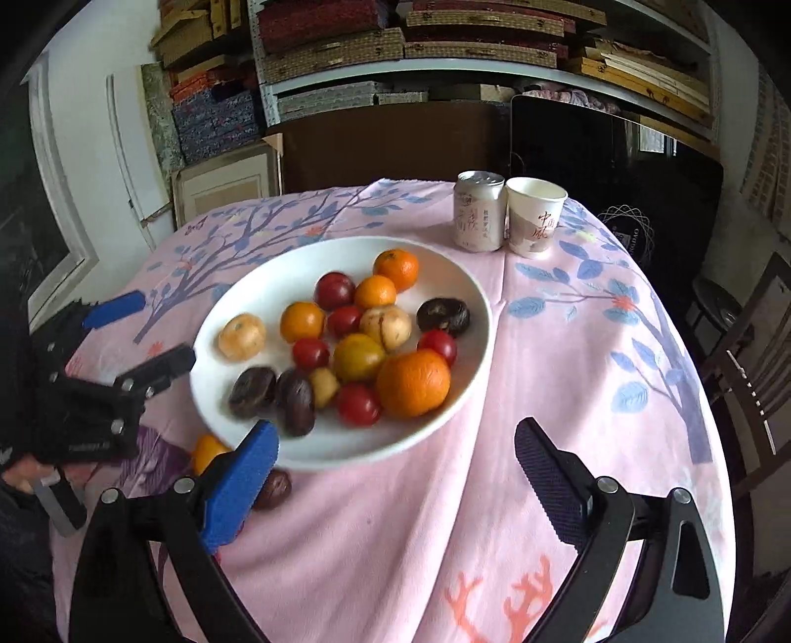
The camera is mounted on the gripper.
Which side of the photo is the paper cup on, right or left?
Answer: Right
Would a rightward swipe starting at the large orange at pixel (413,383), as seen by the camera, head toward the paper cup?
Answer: Yes
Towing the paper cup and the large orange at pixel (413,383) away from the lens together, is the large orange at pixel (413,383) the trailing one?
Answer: Yes
